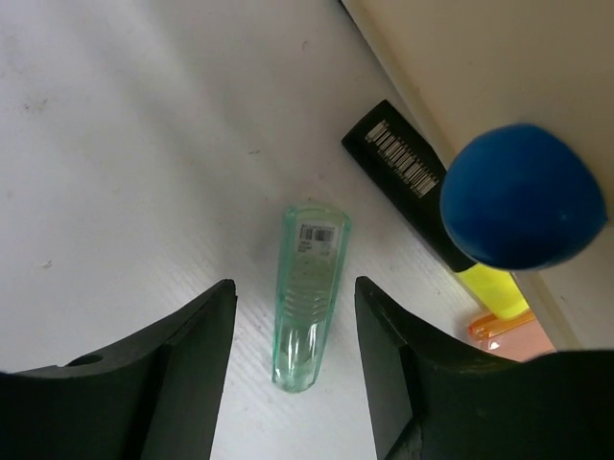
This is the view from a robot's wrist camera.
Give the depth of the translucent green ribbed tube at pixel (x=312, y=249) relative to the camera. Give it in centimetres. Answer: 14.9 centimetres or so.
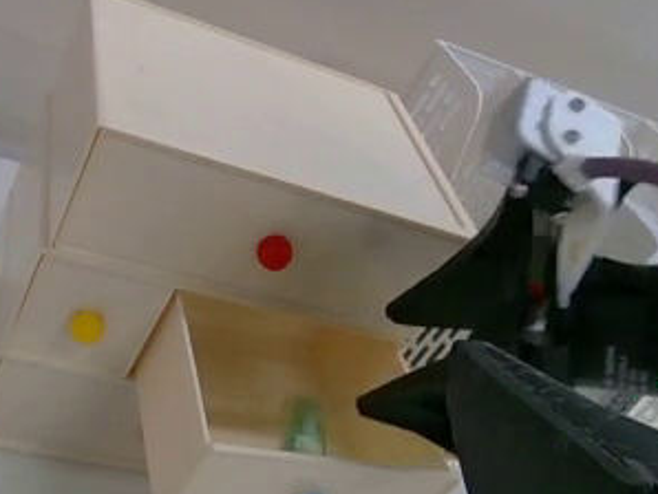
Give the depth of pixel (x=91, y=409) relative to the camera. Give it in centimetres. Answer: 50.8 centimetres or so.
